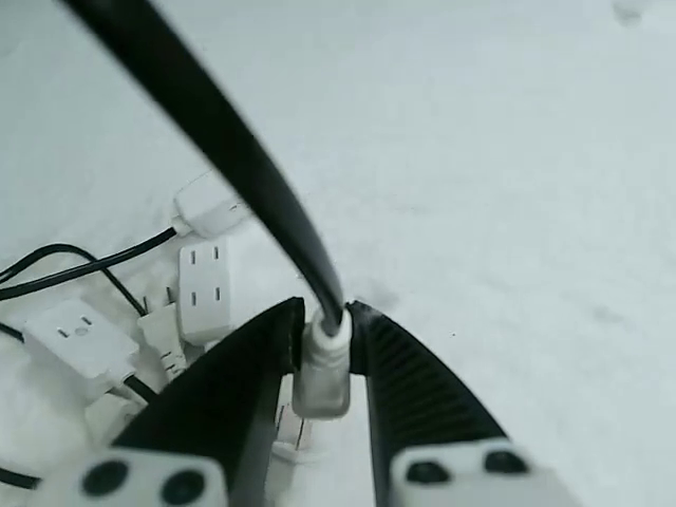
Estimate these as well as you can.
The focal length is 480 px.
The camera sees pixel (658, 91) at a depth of 26 cm.
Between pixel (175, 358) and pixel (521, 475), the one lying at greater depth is pixel (175, 358).
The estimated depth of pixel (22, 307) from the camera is 27 cm.
